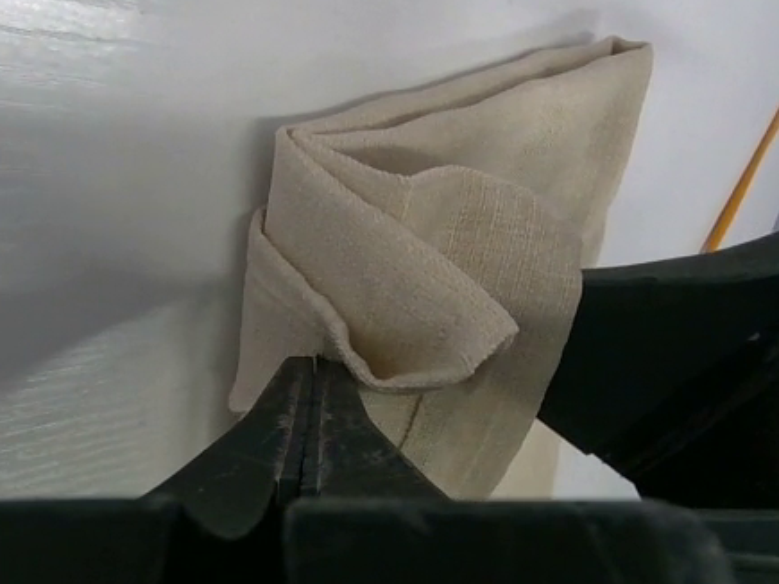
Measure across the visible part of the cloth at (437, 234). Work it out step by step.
Real size ≈ 6.8 cm
Edge pixels: (272, 182), (578, 279)
Size in pixels = √((578 - 272)² + (279 - 182)²) = 321 px
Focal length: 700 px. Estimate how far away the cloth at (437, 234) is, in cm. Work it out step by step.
Distance from the camera = focal length × real size / size in pixels = 700 × 6.8 / 321 = 14.8 cm
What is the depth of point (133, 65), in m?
0.129
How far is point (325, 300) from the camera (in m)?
0.143
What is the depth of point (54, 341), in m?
0.138
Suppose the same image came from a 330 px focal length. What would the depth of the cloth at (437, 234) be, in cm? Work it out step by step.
Distance from the camera = focal length × real size / size in pixels = 330 × 6.8 / 321 = 7.0 cm
